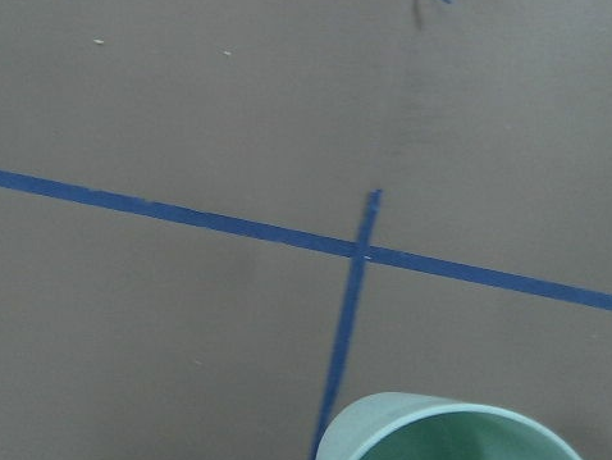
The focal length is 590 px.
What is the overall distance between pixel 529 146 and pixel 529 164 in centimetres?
1.1

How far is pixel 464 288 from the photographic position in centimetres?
36.6

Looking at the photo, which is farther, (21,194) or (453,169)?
(453,169)

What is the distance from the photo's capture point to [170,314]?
0.344 m

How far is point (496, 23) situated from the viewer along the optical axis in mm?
379

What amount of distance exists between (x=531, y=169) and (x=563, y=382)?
13.2 cm

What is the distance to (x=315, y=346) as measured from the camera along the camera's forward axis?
35.3 centimetres

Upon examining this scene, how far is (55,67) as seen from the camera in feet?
1.132

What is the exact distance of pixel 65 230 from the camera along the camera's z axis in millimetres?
339

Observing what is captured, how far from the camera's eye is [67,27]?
347mm

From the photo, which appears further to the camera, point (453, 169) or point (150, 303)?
point (453, 169)

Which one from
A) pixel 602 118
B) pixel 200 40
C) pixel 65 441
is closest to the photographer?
pixel 65 441

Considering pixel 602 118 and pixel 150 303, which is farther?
pixel 602 118

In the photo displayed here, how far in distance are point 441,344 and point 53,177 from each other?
25.0 cm

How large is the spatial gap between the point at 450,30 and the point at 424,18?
0.69 inches

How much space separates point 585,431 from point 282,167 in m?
0.245

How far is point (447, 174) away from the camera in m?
0.370

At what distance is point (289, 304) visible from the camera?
35.2 cm

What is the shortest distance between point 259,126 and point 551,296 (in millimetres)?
207

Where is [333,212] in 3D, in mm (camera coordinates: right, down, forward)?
(16, -11, 360)

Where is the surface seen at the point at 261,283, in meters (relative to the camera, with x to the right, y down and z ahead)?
(-0.026, 0.032, 0.351)

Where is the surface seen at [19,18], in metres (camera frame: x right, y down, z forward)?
(-0.169, -0.125, 0.344)

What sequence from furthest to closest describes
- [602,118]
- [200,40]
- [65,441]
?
[602,118]
[200,40]
[65,441]
